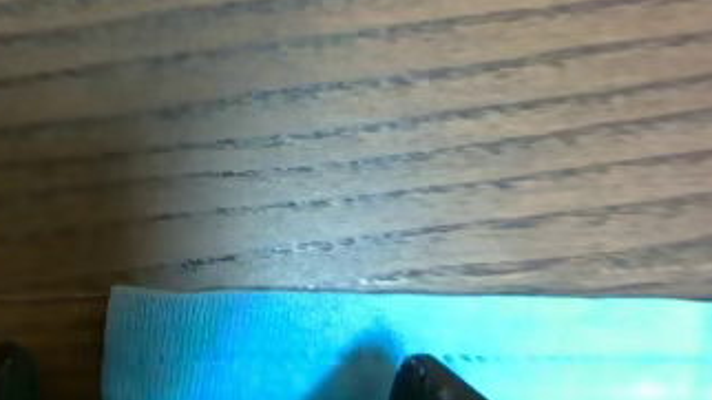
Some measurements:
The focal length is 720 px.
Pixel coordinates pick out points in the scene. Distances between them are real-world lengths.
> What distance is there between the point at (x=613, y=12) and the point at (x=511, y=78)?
2.3 centimeters.
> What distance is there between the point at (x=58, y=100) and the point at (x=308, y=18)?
4.2 centimeters.
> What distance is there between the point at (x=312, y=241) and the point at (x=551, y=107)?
4.6 centimeters.
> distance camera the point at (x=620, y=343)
12.3 centimeters.
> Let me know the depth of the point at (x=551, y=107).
12.4 centimeters.
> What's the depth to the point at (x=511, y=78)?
12.3 centimeters.
